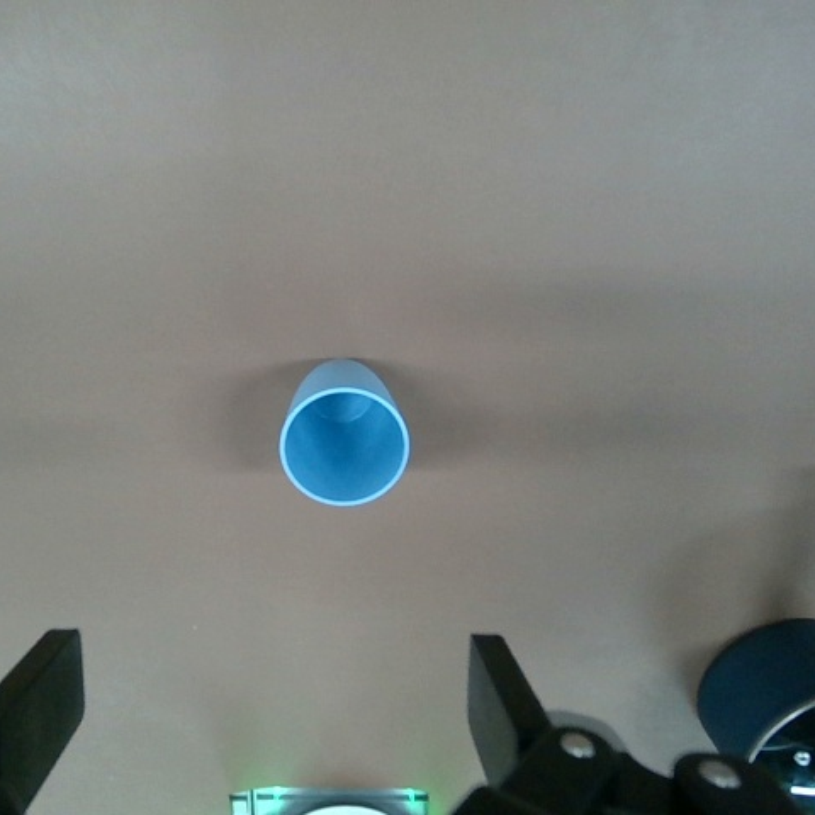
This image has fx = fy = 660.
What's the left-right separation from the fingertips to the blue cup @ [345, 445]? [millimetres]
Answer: 28 right
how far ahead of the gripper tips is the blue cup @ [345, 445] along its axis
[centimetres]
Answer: 31.2
